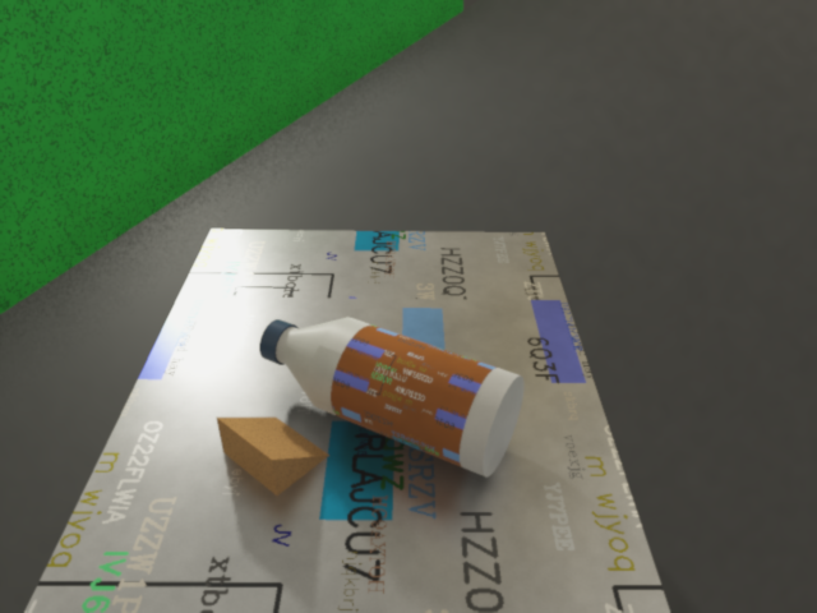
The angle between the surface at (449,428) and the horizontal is 67 deg.
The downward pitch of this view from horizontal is 35 deg.
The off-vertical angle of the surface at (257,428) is 54 deg.
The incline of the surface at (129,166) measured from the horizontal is 90 deg.
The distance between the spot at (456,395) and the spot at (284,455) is 4.3 inches.
